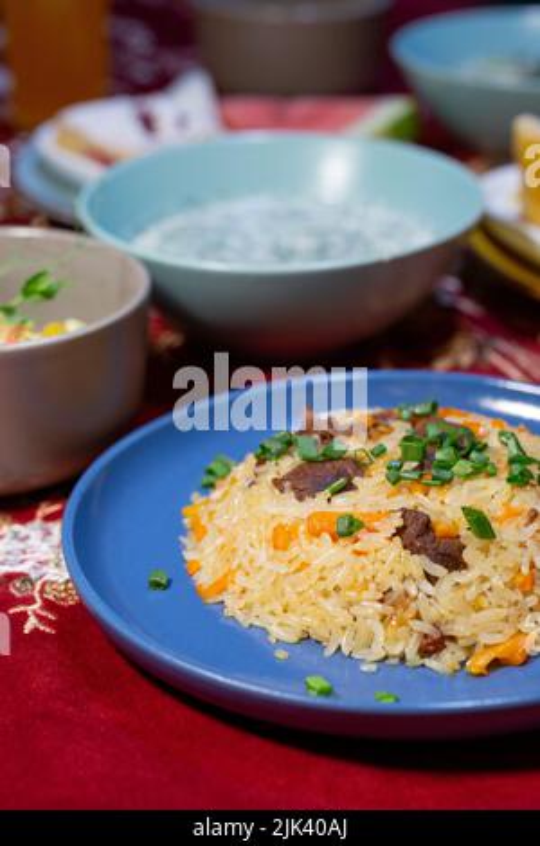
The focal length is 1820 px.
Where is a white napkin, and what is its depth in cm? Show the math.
Location: (148, 117)
Edges: (58, 128), (218, 107)
Size in the image = sqrt((218 - 58)^2 + (128 - 107)^2) = 161 px
Actual size ≈ 9.4 cm
Distance = focal length * actual size / size in the image = 1820 * 9.4 / 161 = 106.3 cm
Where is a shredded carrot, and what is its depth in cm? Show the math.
Location: (499, 654)
Edges: (467, 668), (526, 643)
Size in the image = sqrt((526 - 467)^2 + (668 - 643)^2) = 64 px
Actual size ≈ 2.3 cm
Distance = focal length * actual size / size in the image = 1820 * 2.3 / 64 = 65.4 cm
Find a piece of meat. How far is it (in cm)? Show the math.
Location: (317, 477)
Edges: (276, 486), (360, 468)
Size in the image = sqrt((360 - 276)^2 + (486 - 468)^2) = 86 px
Actual size ≈ 3.4 cm
Distance = focal length * actual size / size in the image = 1820 * 3.4 / 86 = 72.0 cm
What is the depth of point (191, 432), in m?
0.777
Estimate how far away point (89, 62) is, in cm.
116.5
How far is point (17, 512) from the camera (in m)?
0.765
